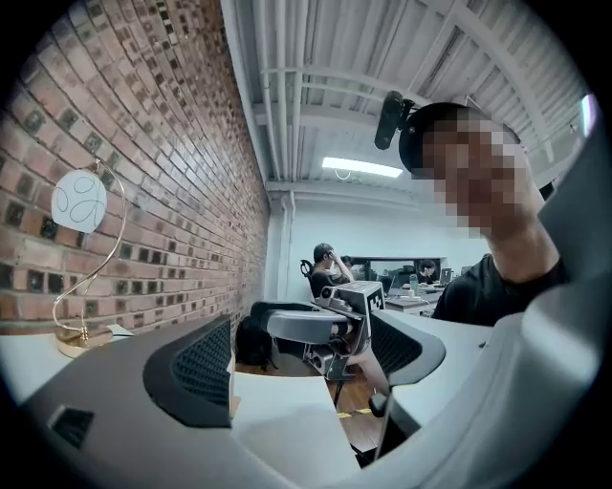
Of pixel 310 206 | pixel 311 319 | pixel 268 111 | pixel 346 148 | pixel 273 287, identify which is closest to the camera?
pixel 311 319

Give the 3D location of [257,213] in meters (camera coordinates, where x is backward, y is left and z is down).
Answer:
(-2.059, 0.655, -0.380)

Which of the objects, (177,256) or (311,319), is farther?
(177,256)

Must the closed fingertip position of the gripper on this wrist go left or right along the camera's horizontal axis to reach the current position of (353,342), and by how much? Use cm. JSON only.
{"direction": "right", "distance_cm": 5.6}

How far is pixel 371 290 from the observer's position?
18.5 cm

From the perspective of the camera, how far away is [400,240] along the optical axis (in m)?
3.157

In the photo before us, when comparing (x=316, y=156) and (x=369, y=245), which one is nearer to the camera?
(x=316, y=156)

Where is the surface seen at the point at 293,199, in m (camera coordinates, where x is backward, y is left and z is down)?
(-2.490, 0.161, -0.710)

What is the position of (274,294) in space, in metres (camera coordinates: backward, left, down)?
(-2.658, 0.527, 1.076)

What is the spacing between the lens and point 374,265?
10.746 ft

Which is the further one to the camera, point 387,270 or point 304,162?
point 387,270

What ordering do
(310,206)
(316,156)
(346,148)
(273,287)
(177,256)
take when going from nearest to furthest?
(177,256)
(346,148)
(316,156)
(273,287)
(310,206)

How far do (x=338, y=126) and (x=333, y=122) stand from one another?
0.273ft

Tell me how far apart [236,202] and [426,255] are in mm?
4493

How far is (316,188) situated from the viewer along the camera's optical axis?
8.756 ft

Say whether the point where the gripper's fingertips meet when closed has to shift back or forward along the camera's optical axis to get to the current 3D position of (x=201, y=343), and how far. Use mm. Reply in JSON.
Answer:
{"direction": "back", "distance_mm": 48}

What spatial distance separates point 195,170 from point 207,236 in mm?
403

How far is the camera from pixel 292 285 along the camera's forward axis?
8.789 ft

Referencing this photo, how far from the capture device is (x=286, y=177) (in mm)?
2344

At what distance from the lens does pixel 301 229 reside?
9.642 ft

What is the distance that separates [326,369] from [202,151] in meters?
1.022

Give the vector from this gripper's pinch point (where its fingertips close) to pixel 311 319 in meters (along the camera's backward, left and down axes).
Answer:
(-0.031, -0.002, 0.032)

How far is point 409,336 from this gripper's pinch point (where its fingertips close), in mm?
72

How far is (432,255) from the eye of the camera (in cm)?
319.1

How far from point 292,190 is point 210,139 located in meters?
1.893

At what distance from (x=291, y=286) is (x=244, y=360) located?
5.227 feet

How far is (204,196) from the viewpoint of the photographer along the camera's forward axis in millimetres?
742
